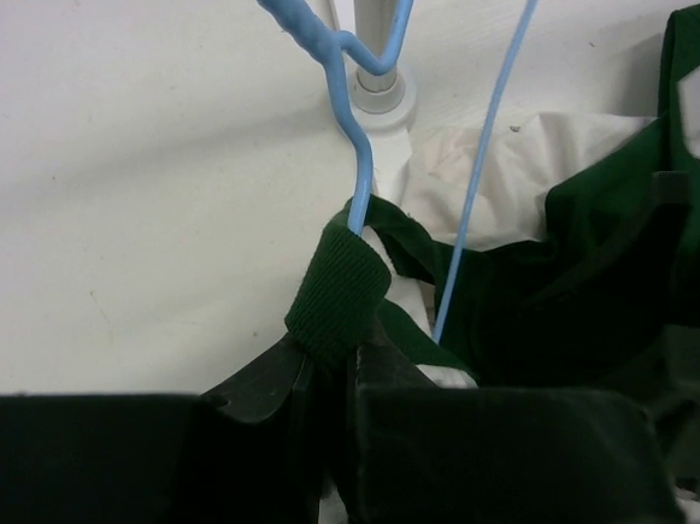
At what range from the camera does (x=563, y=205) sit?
0.255 metres

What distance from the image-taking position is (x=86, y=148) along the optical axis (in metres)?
0.348

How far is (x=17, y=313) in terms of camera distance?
0.337 meters

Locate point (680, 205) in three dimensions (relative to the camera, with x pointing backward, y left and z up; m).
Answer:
(-0.154, -0.112, 0.019)

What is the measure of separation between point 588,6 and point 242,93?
0.839ft

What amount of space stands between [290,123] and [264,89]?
0.034 metres

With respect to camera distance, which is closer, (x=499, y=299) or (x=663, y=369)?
(x=663, y=369)

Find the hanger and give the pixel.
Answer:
[328,56]

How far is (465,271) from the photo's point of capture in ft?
0.848

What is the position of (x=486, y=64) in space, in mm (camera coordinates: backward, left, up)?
(-326, -96, 140)

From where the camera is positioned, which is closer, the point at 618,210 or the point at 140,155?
the point at 618,210

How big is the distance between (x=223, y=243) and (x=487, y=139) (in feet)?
0.636

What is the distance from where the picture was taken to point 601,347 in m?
0.210

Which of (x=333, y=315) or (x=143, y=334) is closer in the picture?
(x=333, y=315)

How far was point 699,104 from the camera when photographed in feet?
0.373

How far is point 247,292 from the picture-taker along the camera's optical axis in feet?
1.055

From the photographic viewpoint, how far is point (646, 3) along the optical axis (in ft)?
1.046

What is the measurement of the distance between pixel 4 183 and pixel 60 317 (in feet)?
0.381
